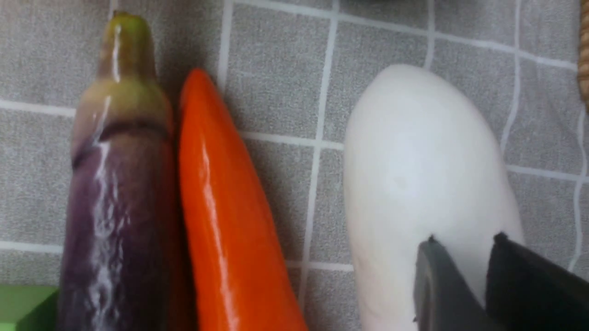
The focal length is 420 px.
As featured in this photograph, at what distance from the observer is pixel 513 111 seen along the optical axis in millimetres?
176

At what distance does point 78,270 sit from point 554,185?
0.604ft

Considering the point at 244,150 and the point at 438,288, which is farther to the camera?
the point at 244,150

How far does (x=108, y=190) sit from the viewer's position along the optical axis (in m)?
0.110

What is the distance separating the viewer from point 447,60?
0.551 ft

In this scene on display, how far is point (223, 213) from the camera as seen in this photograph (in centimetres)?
12.0

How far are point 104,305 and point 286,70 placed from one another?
9.7 centimetres

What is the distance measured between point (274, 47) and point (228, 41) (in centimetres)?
1.7

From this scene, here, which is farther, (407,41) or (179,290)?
(407,41)

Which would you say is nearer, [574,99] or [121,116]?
[121,116]

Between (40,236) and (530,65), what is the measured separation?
0.200 metres

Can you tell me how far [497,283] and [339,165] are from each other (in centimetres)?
7.5

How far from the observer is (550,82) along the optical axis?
18.1 centimetres

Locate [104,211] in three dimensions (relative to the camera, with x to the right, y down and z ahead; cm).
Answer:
(-5.2, 1.0, 10.9)

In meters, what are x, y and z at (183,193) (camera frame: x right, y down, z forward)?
(-0.036, 0.006, 0.124)

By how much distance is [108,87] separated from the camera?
0.380 ft

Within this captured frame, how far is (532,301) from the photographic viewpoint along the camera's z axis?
0.085m

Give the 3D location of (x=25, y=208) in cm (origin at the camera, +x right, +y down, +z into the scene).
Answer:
(-9.2, 1.2, 13.9)

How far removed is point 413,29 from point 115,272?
135 mm

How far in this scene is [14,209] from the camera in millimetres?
138

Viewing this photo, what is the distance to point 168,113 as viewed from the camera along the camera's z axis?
0.413 ft

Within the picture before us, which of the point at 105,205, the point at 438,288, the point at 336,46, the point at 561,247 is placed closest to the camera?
the point at 438,288

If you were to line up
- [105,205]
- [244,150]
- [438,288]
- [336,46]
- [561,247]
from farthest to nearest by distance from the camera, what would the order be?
[561,247], [336,46], [244,150], [105,205], [438,288]
